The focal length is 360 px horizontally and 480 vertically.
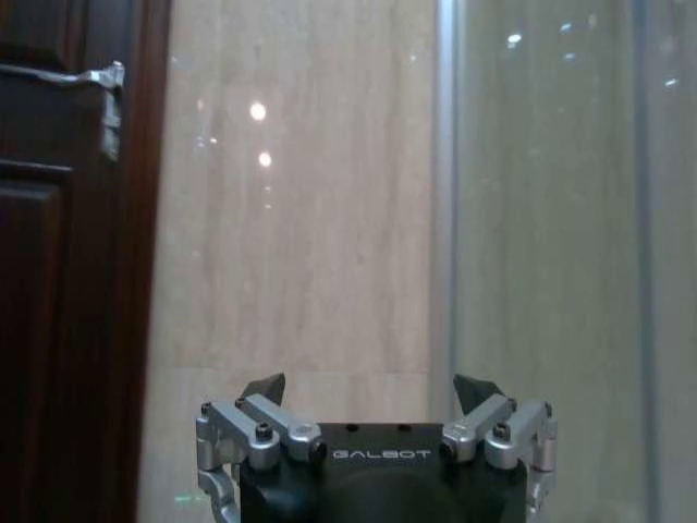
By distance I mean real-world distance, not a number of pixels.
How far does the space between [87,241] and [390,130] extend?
0.63 m

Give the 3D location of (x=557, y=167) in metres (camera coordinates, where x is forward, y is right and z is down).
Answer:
(0.813, 0.473, -0.178)

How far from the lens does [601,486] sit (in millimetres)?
786

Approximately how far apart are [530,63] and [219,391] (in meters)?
0.87

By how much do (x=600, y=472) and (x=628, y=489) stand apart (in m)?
0.08

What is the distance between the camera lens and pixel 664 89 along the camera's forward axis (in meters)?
0.89

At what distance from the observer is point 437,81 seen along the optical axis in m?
0.75

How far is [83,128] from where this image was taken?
0.69 m

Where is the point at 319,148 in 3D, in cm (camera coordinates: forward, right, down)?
(69.6, -6.7, -17.9)

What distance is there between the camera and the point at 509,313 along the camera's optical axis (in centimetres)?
76.9

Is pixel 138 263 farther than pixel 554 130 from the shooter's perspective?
No

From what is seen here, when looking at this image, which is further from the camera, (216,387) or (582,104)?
(582,104)

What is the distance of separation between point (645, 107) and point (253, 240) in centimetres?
98.4

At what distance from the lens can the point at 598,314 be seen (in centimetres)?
81.8

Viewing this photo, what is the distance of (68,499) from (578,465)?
1.05 m

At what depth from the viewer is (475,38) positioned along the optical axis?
2.513 feet

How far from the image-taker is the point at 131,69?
24.44 inches

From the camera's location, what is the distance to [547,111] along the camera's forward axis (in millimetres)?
820

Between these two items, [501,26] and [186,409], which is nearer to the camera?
[186,409]

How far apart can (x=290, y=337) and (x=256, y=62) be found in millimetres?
402

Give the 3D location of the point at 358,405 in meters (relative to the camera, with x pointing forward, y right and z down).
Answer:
(0.680, 0.010, 0.198)
